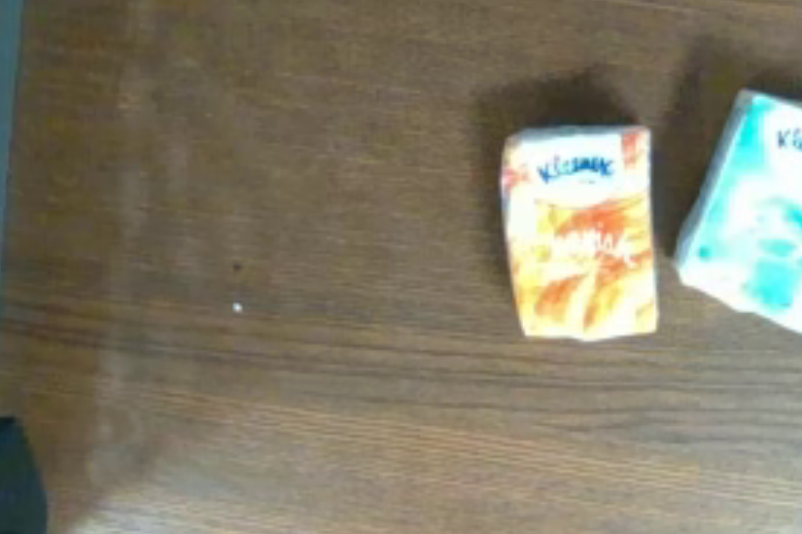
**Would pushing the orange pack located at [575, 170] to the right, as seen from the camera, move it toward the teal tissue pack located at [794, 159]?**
yes

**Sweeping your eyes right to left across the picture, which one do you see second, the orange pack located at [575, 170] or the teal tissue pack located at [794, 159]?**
the orange pack

